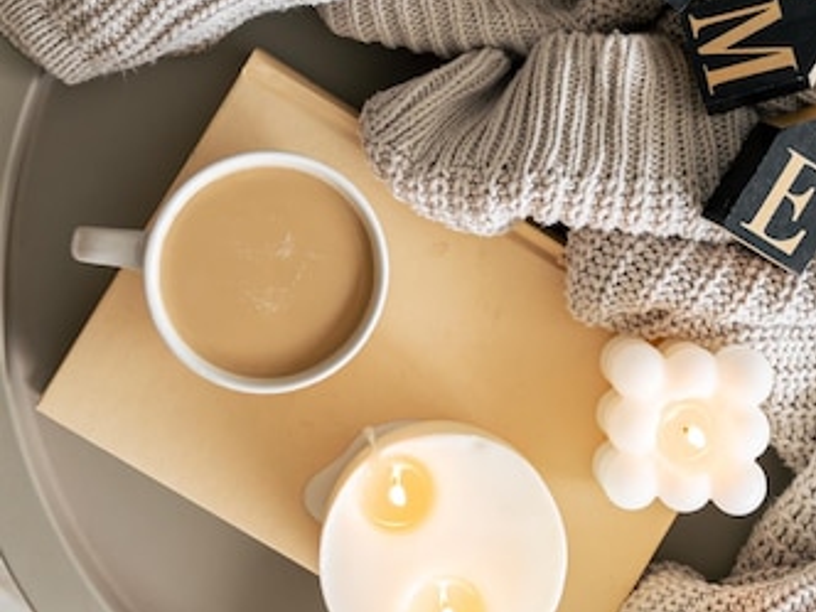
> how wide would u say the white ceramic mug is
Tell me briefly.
In reality, the white ceramic mug is 0.118 m wide.
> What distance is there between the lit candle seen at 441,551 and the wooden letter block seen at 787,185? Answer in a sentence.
The segment joining the lit candle seen at 441,551 and the wooden letter block seen at 787,185 has a length of 0.195 m.
